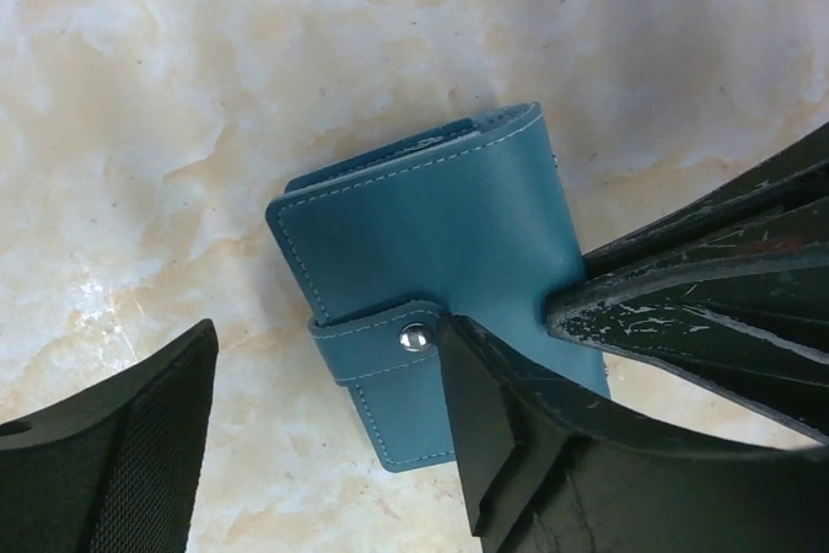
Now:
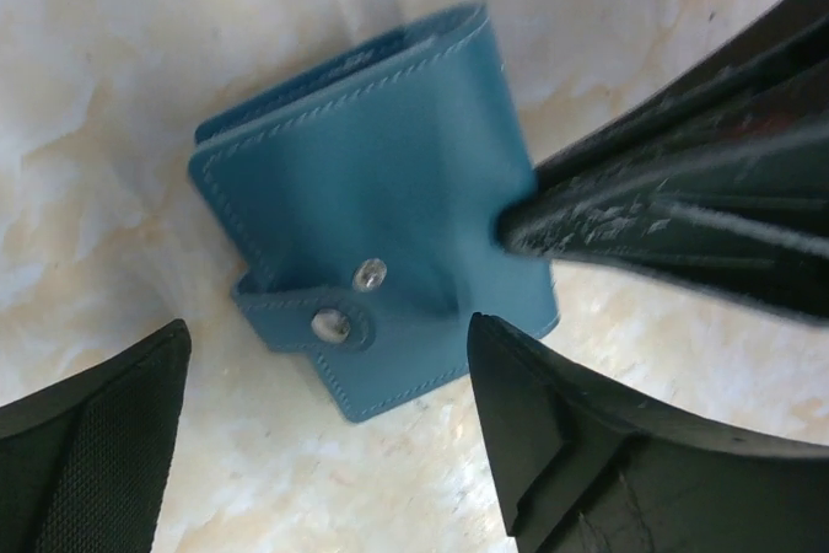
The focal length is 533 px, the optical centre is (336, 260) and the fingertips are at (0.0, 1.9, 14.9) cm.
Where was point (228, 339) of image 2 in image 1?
[300, 351]
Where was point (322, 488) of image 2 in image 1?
[368, 513]
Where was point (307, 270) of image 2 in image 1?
[360, 315]
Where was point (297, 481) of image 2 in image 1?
[345, 498]
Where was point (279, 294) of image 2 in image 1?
[337, 326]
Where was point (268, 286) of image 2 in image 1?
[325, 321]
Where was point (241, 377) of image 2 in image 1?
[306, 384]
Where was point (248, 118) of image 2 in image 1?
[326, 178]
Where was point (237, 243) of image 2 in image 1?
[298, 280]
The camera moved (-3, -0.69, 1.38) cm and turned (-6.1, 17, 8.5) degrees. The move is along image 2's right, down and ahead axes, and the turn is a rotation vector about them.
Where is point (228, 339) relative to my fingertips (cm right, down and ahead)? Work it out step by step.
Match in image 1: (300, 351)
Lens distortion: small
Without the rotation = (300, 351) rotated by (6.1, -17, -8.5) degrees = (146, 314)
Disparity in x = 146 − 228 = -82 px
Pixels from centre = 146 − 336 = -190 px
Depth = (focal length × move right − pixels from centre × move ahead) ÷ disparity = (533 × (-3) − (-190) × 1.38) ÷ (-82) = (-1599 − (-262.2)) ÷ (-82) = -1336.8 ÷ (-82) = 16.3 cm
Right of the camera = (x − centre x) × depth ÷ focal length = (228 − 336) × 16.3 ÷ 533 = -3.3 cm
Down from the camera = (y − centre y) × depth ÷ focal length = (339 − 260) × 16.3 ÷ 533 = 2.4 cm
Offset = (right, down, depth) − fingertips = (-3.3, 2.4, 16.3) − (0.0, 1.9, 14.9) = (-3.3, 0.5, 1.4) cm
Is that point where the fingertips would close? maybe
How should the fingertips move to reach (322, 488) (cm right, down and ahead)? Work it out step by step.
Match in image 1: (368, 513)
Lens distortion: small
Without the rotation = (368, 513) rotated by (6.1, -17, -8.5) degrees = (243, 454)
Disparity in x = 243 − 322 = -79 px
Pixels from centre = 243 − 336 = -93 px
Depth = (focal length × move right − pixels from centre × move ahead) ÷ disparity = (533 × (-3) − (-93) × 1.38) ÷ (-79) = (-1599 − (-128.34)) ÷ (-79) = -1470.66 ÷ (-79) = 18.6 cm
Right of the camera = (x − centre x) × depth ÷ focal length = (322 − 336) × 18.6 ÷ 533 = -0.5 cm
Down from the camera = (y − centre y) × depth ÷ focal length = (488 − 260) × 18.6 ÷ 533 = 8.0 cm
Offset = (right, down, depth) − fingertips = (-0.5, 8.0, 18.6) − (0.0, 1.9, 14.9) = (-0.5, 6.1, 3.7) cm
Is that point where the fingertips would close? no
